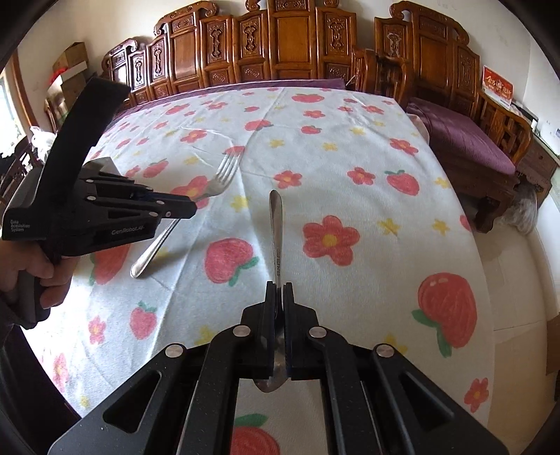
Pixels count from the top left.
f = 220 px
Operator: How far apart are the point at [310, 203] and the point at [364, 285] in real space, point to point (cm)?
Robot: 10.7cm.
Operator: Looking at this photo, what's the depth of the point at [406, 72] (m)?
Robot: 0.437m.
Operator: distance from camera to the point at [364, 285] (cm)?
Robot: 17.2cm.
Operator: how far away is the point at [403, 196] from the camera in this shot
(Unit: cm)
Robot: 23.2cm.
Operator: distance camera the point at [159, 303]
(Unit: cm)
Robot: 17.3cm.
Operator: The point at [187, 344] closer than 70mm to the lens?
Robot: Nope.
